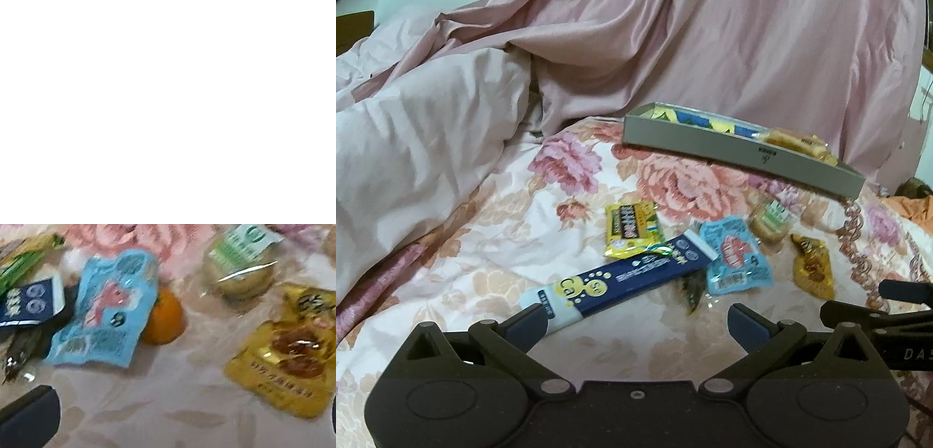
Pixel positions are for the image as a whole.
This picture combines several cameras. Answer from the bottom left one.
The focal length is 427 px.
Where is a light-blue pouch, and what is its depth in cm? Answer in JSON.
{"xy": [108, 317], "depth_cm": 24.5}
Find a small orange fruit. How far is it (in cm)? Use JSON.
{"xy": [166, 322], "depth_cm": 26.0}
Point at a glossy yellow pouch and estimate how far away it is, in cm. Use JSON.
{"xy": [298, 348], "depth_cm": 24.9}
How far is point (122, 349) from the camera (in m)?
0.227
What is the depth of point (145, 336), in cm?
26.0
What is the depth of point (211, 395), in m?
0.233
